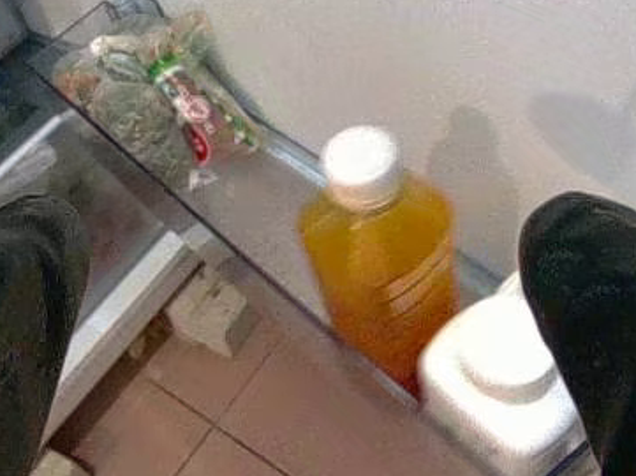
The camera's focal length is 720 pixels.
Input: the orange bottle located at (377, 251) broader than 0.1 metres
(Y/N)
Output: N
